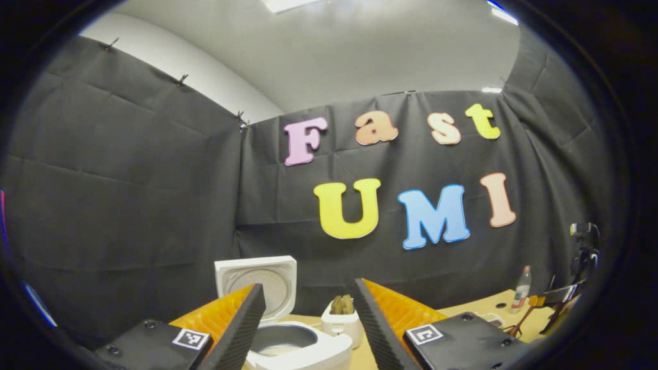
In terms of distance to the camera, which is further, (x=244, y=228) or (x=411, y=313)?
(x=244, y=228)

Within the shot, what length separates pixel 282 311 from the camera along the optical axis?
546 mm

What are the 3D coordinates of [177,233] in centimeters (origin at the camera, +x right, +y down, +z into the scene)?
(-72.1, 26.6, 76.3)

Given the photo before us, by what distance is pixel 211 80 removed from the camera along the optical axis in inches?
69.96

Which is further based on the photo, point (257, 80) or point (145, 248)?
point (257, 80)

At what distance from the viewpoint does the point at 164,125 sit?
765mm

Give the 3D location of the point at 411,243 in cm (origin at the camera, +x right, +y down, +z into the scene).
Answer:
(40.6, 31.2, 89.5)

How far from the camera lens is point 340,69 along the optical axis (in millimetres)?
2292

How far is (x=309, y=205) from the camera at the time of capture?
1.112 metres

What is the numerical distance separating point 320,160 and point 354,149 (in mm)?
216

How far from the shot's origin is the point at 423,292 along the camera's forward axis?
77.4cm

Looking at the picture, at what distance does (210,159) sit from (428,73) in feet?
8.986

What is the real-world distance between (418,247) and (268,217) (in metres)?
0.848

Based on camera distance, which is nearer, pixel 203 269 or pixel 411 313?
pixel 411 313

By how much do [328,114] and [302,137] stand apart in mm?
257

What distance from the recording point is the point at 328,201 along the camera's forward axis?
3.564 feet

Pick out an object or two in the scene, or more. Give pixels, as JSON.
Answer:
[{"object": "opened rice cooker", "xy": [289, 351]}]

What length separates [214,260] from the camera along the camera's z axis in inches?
37.24
